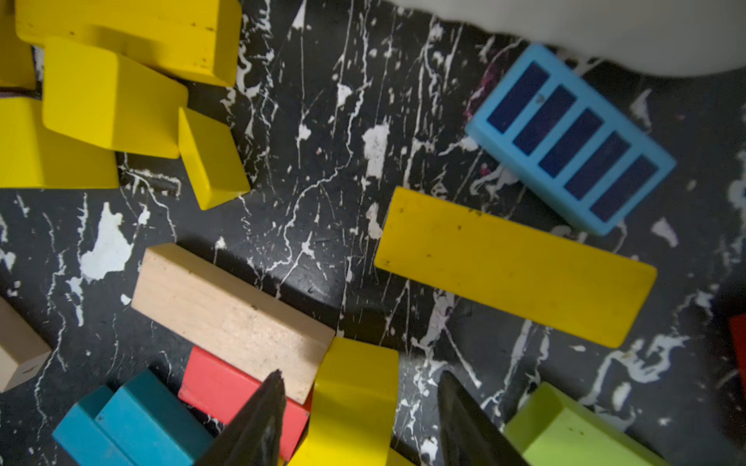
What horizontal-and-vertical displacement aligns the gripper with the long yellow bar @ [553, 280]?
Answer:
66 millimeters right and 35 millimeters up.
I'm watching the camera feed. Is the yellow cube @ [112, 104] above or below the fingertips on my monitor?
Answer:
Above.
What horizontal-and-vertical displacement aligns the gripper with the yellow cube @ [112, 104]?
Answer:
85 millimeters left and 86 millimeters up.
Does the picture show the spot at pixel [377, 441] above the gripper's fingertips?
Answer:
No.
